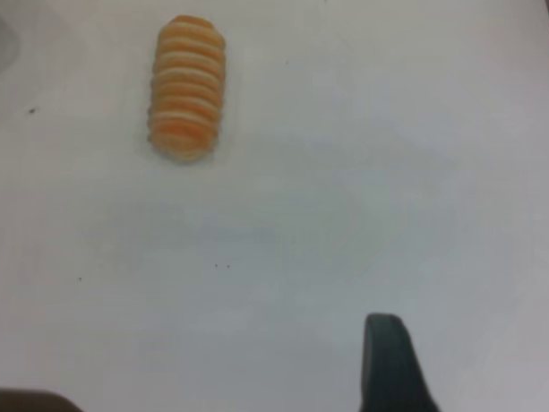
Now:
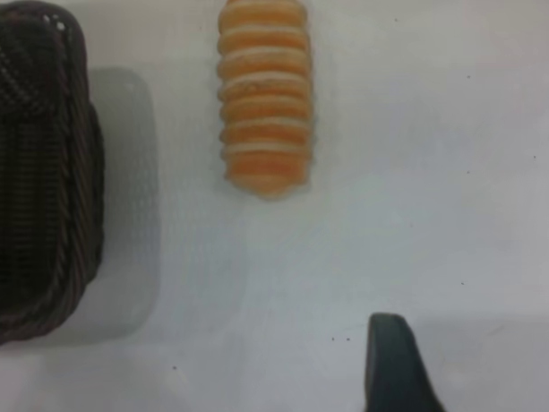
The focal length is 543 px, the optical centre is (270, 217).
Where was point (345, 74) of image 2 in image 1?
[247, 91]
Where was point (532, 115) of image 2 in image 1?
[371, 135]
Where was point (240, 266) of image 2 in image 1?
[149, 209]
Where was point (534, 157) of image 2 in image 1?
[370, 160]
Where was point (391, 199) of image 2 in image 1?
[271, 175]
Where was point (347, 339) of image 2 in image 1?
[228, 268]
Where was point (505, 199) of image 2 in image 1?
[349, 184]
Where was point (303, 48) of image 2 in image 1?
[220, 62]
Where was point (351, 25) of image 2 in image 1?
[255, 60]
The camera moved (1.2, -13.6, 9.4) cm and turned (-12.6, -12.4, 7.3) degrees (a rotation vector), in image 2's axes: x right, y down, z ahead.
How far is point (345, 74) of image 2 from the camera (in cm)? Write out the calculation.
Same point in image 1: (247, 91)
Lens distortion: small
Without the rotation = (247, 91) rotated by (12.6, 12.4, -7.3) degrees = (343, -50)
Shift in y = -50 − 74 = -124 px
Pixels from centre = -50 − 217 = -267 px
Depth = (focal length × move down − pixels from centre × move ahead) / shift = (543 × (-13.6) − (-267) × 9.4) / (-124) = (-7384.8 − (-2509.8)) / (-124) = -4875 / (-124) = 39.3 cm
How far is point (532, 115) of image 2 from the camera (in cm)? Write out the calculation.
Same point in image 1: (371, 135)
Lens distortion: small
Without the rotation = (371, 135) rotated by (12.6, 12.4, -7.3) degrees = (490, -26)
Shift in y = -26 − 115 = -141 px
Pixels from centre = -26 − 217 = -243 px
Depth = (focal length × move down − pixels from centre × move ahead) / shift = (543 × (-13.6) − (-243) × 9.4) / (-141) = (-7384.8 − (-2284.2)) / (-141) = -5100.6 / (-141) = 36.2 cm
